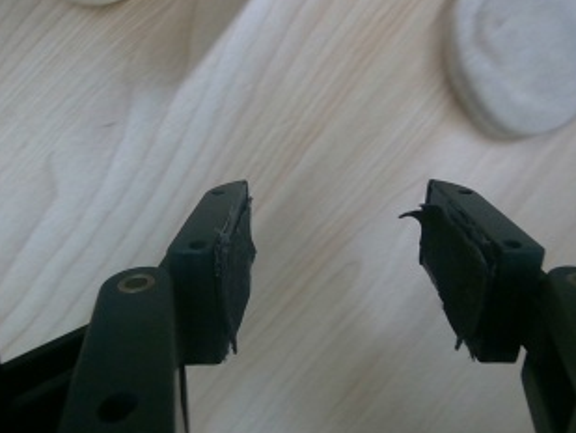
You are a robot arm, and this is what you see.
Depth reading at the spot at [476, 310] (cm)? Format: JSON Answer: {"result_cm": 8.1}
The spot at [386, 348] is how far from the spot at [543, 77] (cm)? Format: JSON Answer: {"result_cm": 14.8}
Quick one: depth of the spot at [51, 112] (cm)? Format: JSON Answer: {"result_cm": 17.7}
